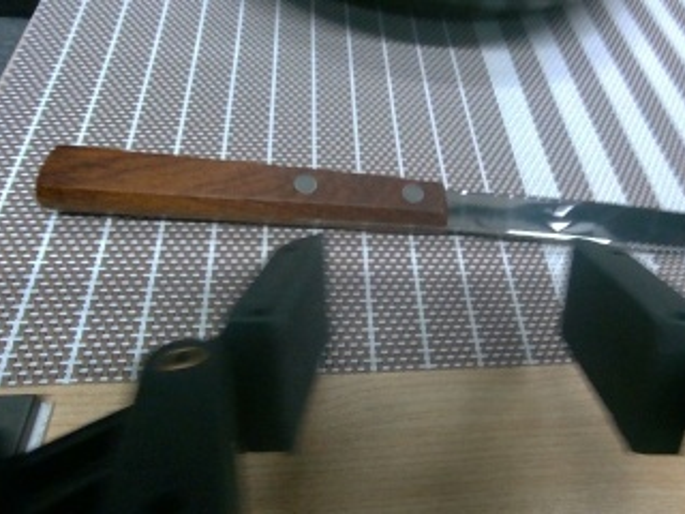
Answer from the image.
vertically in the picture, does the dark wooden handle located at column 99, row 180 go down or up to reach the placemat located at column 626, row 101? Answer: up
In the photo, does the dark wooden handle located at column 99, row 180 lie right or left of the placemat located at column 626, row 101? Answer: left
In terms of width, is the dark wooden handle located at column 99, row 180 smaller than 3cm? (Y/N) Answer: Y
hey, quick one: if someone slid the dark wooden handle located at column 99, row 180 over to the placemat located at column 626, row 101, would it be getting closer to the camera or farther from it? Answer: farther
